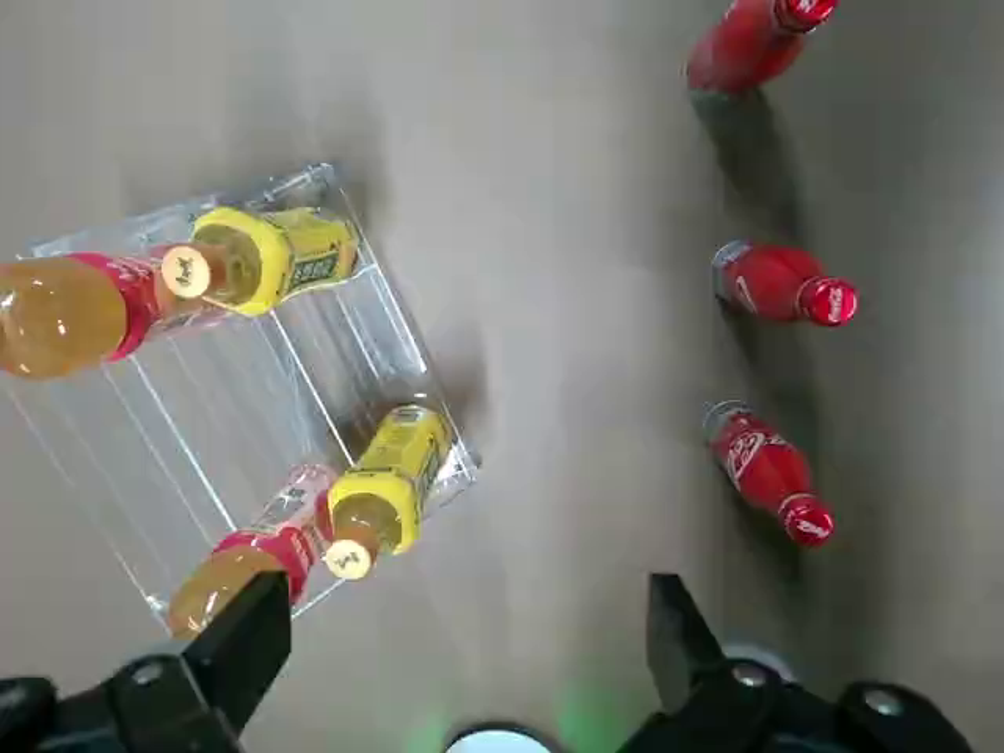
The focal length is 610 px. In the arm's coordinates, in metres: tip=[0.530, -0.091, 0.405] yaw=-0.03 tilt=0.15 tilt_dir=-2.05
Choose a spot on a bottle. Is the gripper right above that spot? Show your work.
Bottle: at (378, 501)
Where the gripper would land: (532, 325)
Error right in the picture ≈ -0.096 m
Error up in the picture ≈ -0.091 m
Picture right, in the arm's axes = (cos(yaw), sin(yaw)) = (cos(-0.03), sin(-0.03)) = (1.000, -0.030)
Picture up, in the arm's axes = (-sin(yaw), cos(yaw)) = (0.030, 1.000)
Move = error right × picture right + error up × picture up = -0.096 × (1.000, -0.030) + (-0.091) × (0.030, 1.000) = (-0.099, -0.088) m
Goal = tip + move = (0.530, -0.091) + (-0.099, -0.088) = (0.431, -0.179) m
Distance to move = √((-0.099)² + (-0.088)²) = 0.132 m
Lined up (within 0.02 m)? 0.132 ≥ 0.02, so no
